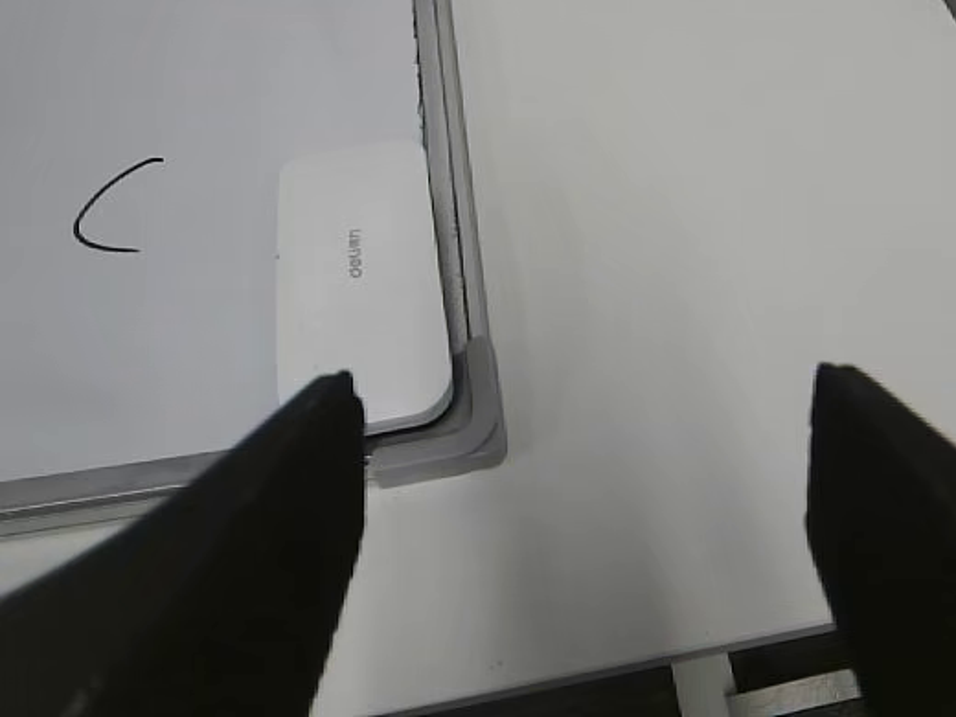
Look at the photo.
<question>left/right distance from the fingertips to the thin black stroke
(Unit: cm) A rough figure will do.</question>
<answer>Best guess: 19 centimeters to the left.</answer>
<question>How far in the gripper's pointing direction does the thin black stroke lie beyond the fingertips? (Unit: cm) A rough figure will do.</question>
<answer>Roughly 30 centimeters ahead of the tips.</answer>
